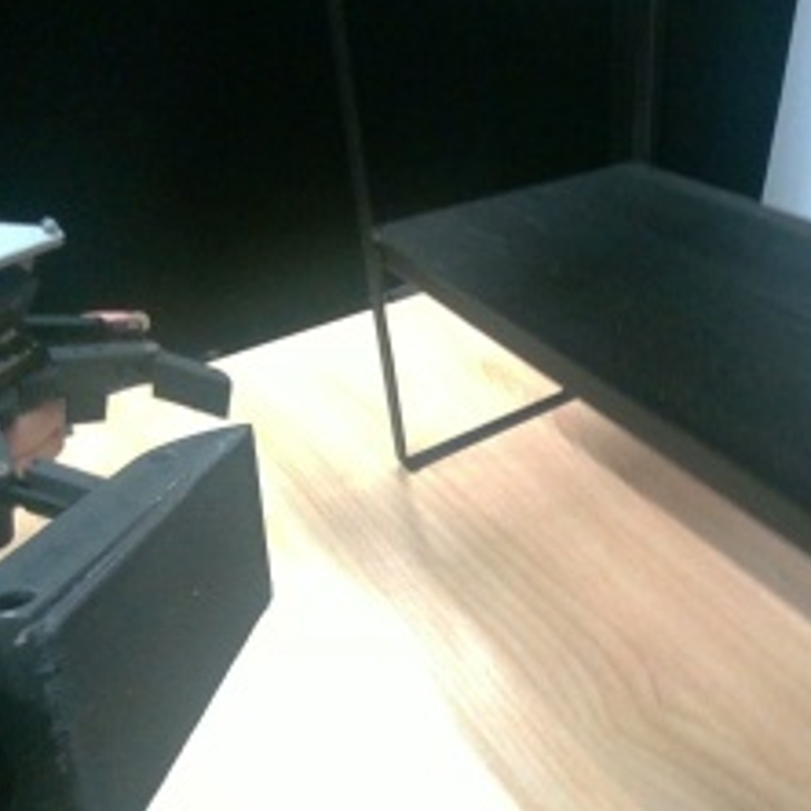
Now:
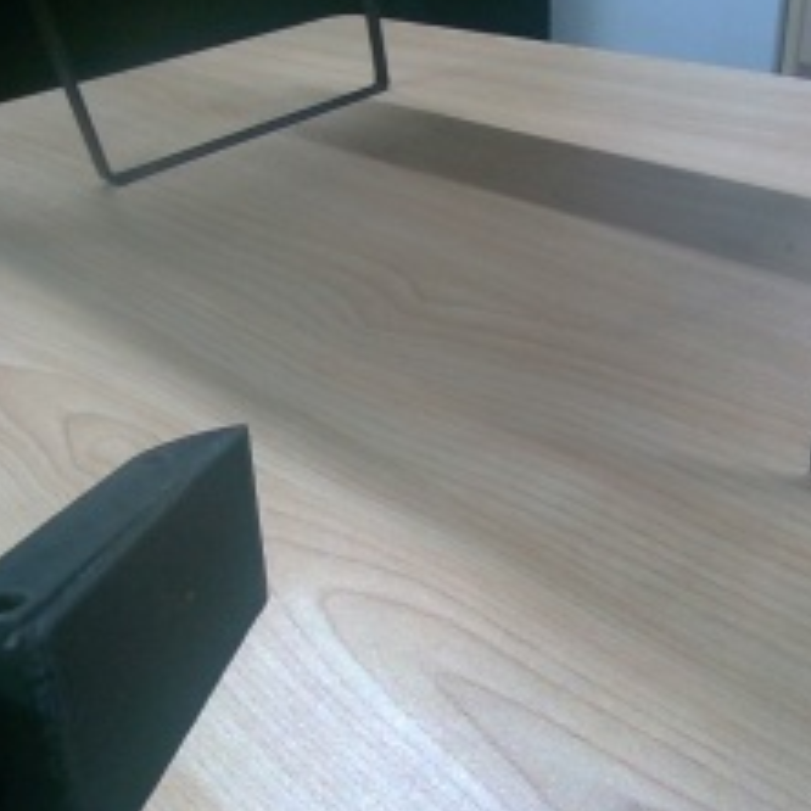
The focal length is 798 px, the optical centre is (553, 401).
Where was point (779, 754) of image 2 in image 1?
out of view
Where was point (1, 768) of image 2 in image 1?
on the gripper
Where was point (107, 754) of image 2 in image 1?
on the gripper
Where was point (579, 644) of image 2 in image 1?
out of view
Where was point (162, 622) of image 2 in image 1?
on the gripper
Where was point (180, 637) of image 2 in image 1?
on the gripper
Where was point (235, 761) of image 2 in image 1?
out of view
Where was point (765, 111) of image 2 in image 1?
out of view
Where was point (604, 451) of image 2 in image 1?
out of view
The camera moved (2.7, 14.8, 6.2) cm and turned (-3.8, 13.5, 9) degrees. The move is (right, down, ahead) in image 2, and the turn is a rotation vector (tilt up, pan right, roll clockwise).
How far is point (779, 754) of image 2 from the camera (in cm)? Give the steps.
In image 1: out of view, so can't triangulate
Depth ~ 15.6 cm
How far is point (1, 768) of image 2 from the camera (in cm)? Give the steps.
In image 1: it moves with the camera, so can't triangulate
Depth ~ 5.9 cm
